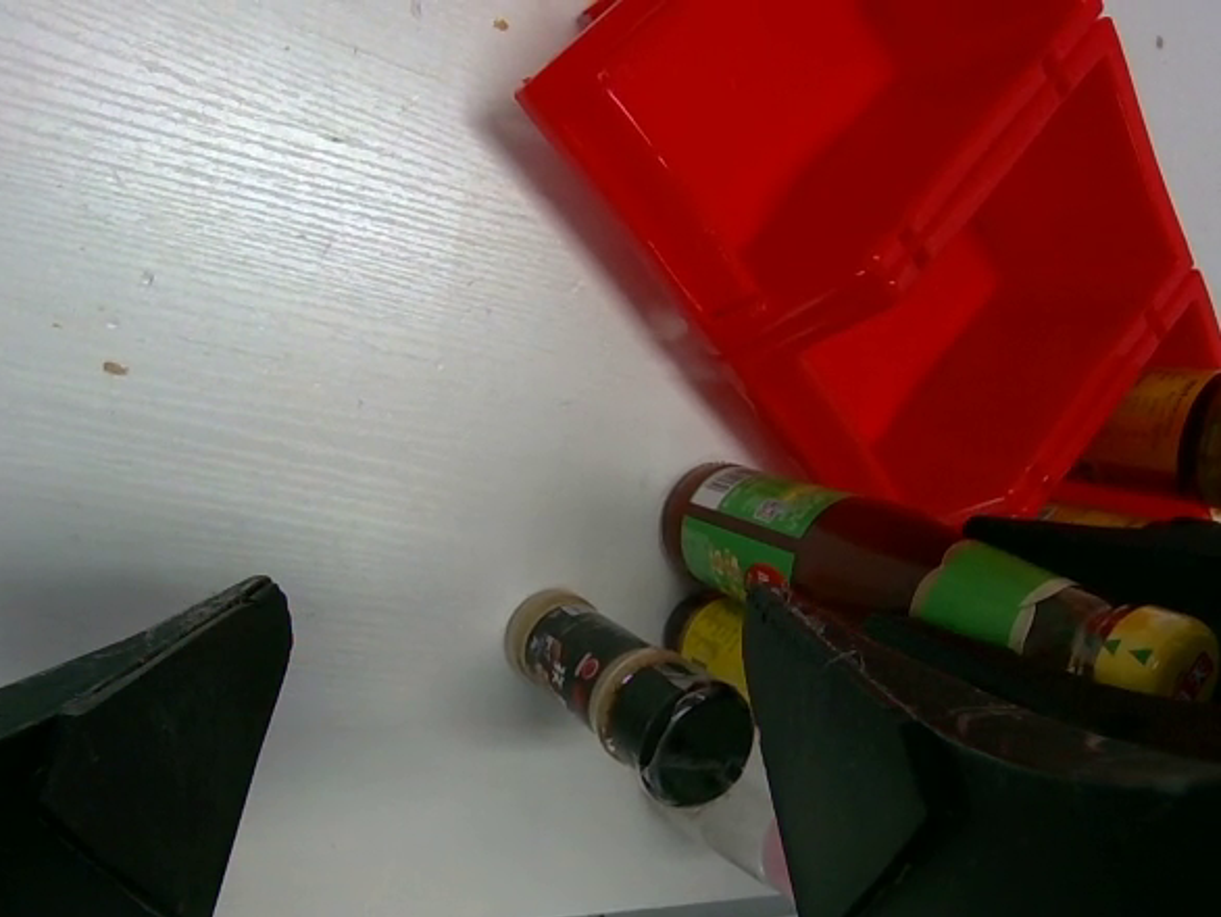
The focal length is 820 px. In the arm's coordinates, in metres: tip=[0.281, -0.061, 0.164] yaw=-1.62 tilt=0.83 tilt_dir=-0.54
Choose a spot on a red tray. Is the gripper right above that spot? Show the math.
Red tray: at (899, 203)
Where the gripper would land: (322, 487)
Offset right in the picture: about 0.184 m
Offset up in the picture: about 0.097 m
Picture right, in the arm's axes = (cos(yaw), sin(yaw)) = (cos(-1.62), sin(-1.62)) = (-0.049, -0.999)
Picture up, in the arm's axes = (-sin(yaw), cos(yaw)) = (0.999, -0.049)
Move = offset right * picture right + offset up * picture up = 0.184 * (-0.049, -0.999) + 0.097 * (0.999, -0.049) = (0.088, -0.189) m
Goal = tip + move = (0.281, -0.061) + (0.088, -0.189) = (0.369, -0.250) m
Distance to move = sqrt(0.088^2 + (-0.189)^2) = 0.208 m
Lined up (within 0.02 m)? 0.208 >= 0.02, so no
